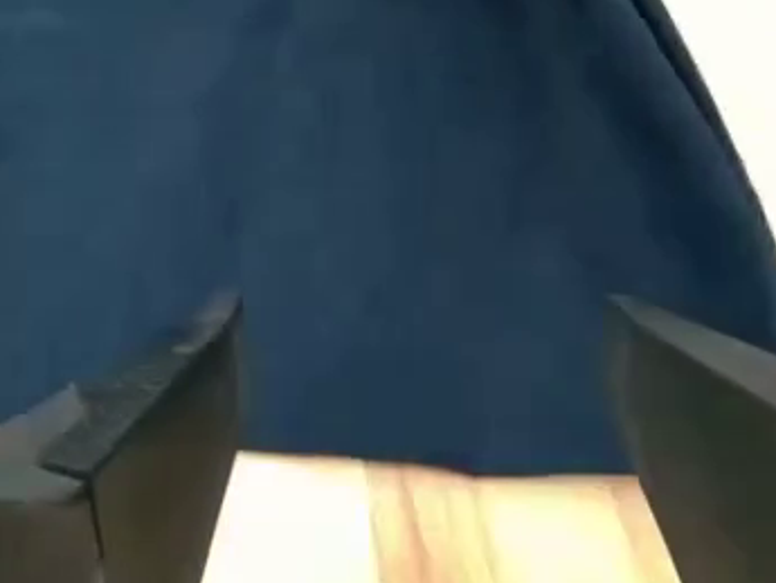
- Is the dark fabric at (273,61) to your left, gripper-wise?
(a) Yes
(b) No
- (a) Yes
- how much further forward from fingertips to the dark fabric
(a) 10 centimetres
(b) 6 centimetres
- (a) 10 centimetres
- Tell me the up/down offset of the dark fabric relative to the end effector's line of sight in the wrist image.
(a) down 3 centimetres
(b) up 3 centimetres
- (b) up 3 centimetres
